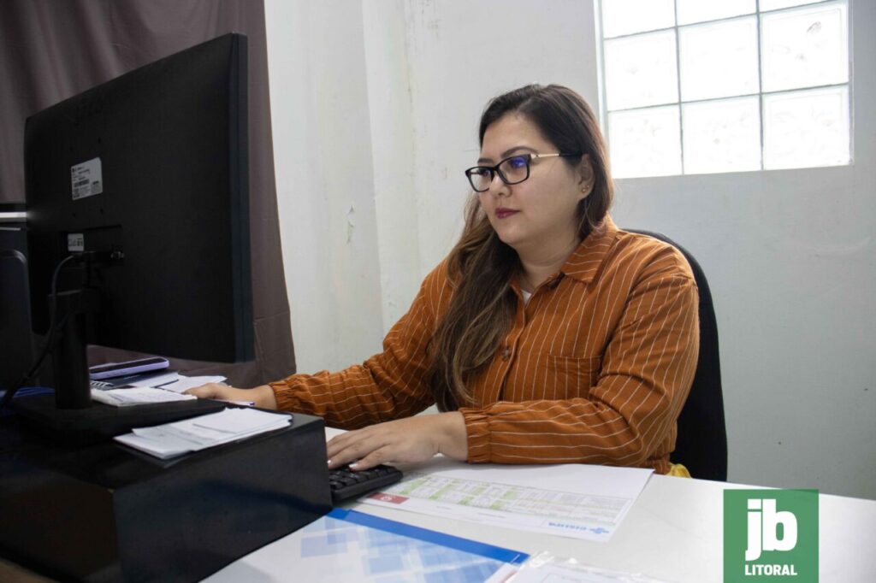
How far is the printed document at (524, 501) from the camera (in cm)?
91.1
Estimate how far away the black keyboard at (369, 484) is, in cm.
93.2
